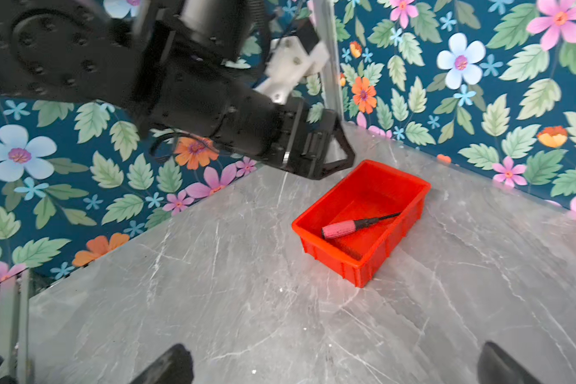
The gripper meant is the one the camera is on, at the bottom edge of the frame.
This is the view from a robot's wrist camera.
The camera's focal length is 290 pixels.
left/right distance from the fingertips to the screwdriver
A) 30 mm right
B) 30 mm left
A) 30 mm right
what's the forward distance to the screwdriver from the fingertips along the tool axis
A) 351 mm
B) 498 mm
A) 351 mm
